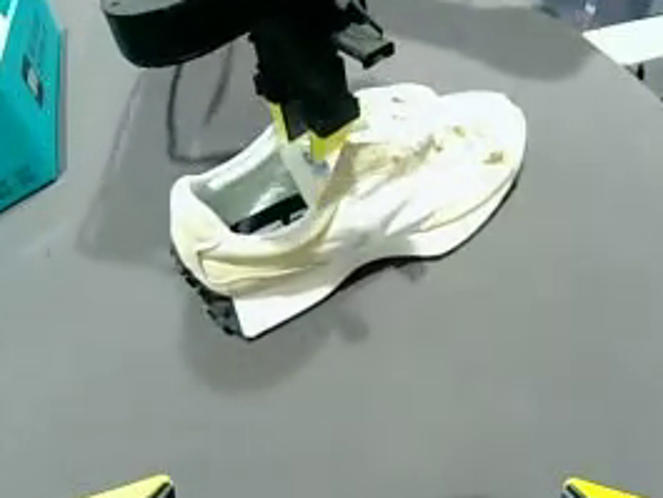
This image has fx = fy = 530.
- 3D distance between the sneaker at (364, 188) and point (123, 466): 25.5 centimeters
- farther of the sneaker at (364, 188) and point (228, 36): The sneaker at (364, 188)
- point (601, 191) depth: 41.1 centimeters
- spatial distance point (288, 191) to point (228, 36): 19.8 centimeters
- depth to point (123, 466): 33.5 centimeters
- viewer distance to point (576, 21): 184.5 centimeters
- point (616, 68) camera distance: 50.3 centimeters
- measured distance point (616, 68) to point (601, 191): 19.7 centimeters
